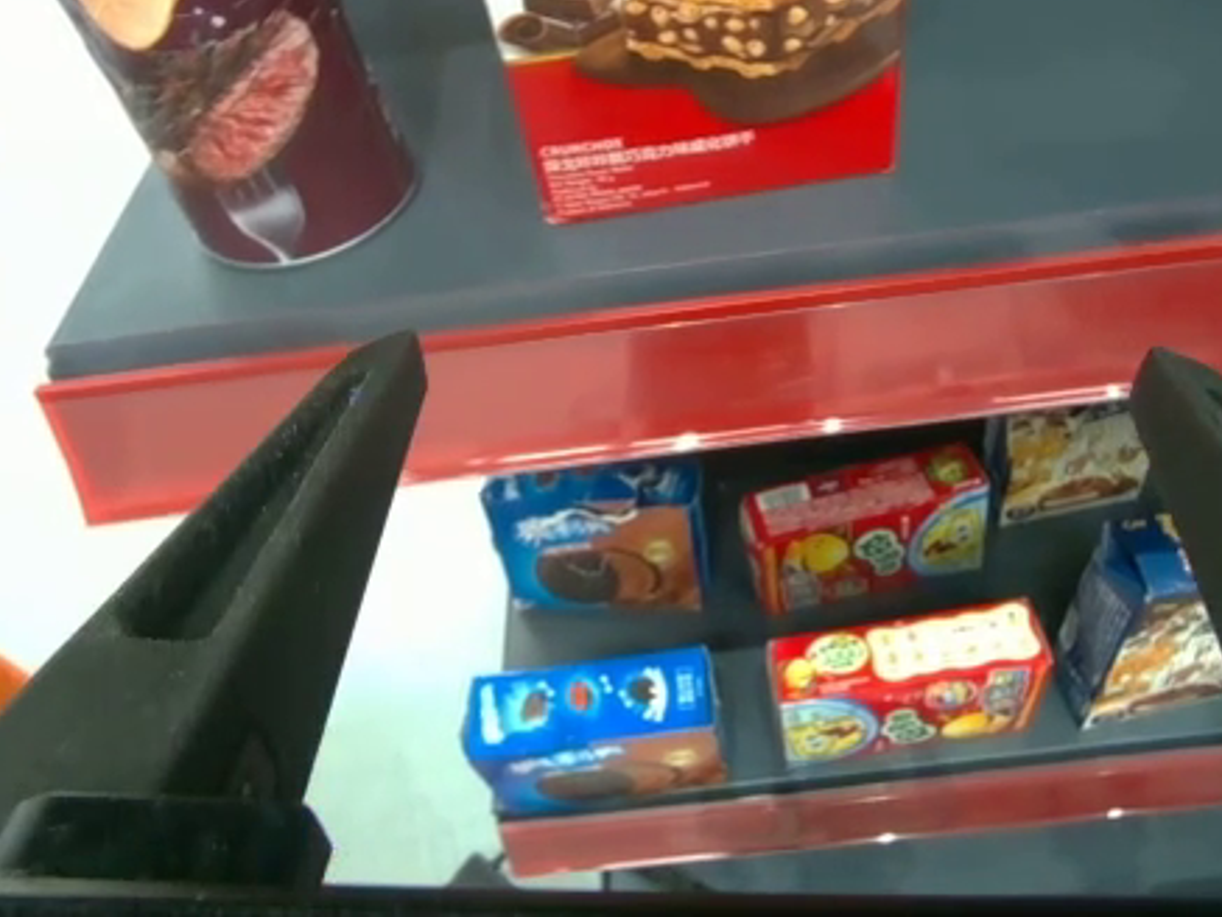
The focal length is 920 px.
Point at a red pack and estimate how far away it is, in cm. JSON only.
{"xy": [868, 526], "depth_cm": 56.3}
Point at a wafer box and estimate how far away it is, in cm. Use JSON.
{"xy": [694, 23], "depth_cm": 21.2}
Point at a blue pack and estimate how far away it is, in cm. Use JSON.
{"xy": [588, 733], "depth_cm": 48.9}
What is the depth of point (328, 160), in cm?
23.9
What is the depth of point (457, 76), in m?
0.30
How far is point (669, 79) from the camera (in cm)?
22.2
